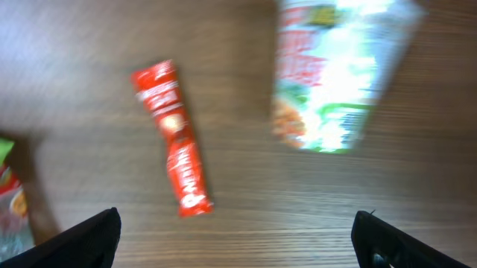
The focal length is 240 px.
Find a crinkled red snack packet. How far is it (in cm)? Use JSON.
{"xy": [154, 80], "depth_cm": 22.1}
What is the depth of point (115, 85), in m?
0.220
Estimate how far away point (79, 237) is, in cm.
7.1
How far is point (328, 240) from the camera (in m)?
0.286
